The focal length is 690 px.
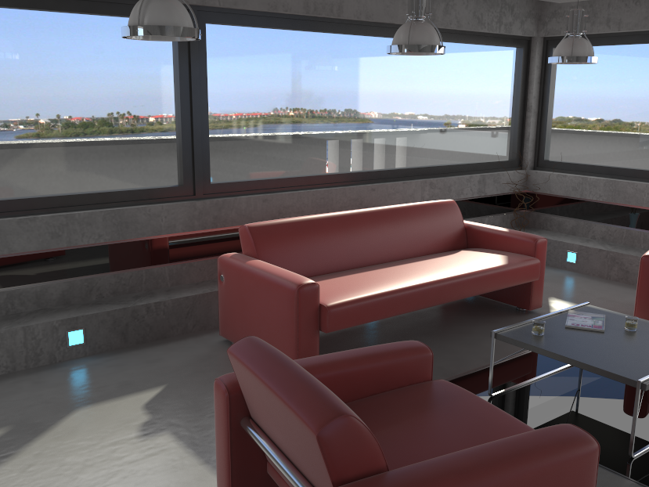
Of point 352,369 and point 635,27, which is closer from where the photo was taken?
point 352,369

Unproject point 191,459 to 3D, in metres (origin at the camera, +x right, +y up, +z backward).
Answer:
(-0.68, -1.10, -3.52)

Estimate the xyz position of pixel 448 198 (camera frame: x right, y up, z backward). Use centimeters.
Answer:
(132, 48, -737)

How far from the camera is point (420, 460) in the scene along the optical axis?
8.36 ft

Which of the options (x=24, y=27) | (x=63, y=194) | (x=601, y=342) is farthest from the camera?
(x=63, y=194)

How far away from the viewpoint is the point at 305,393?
7.32 ft

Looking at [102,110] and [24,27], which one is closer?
[24,27]

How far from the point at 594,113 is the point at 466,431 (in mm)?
5791

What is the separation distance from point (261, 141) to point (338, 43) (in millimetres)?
1190

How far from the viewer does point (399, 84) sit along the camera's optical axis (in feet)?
22.5

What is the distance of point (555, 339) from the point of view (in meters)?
4.06

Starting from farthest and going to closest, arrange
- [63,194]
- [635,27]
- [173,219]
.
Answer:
[635,27]
[173,219]
[63,194]

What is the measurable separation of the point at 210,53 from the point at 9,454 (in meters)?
3.37

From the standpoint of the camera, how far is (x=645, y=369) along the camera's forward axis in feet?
11.9

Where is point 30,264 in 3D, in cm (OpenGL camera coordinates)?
(-205, -15, -488)

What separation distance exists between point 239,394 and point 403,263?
293 cm

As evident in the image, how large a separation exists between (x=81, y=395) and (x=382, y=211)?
2771 millimetres

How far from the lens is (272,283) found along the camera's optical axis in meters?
4.50

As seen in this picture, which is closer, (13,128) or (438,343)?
(13,128)

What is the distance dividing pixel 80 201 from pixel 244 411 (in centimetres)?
288

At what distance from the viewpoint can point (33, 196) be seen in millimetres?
4958

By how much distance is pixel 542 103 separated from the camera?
315 inches

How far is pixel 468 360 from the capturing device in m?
4.85
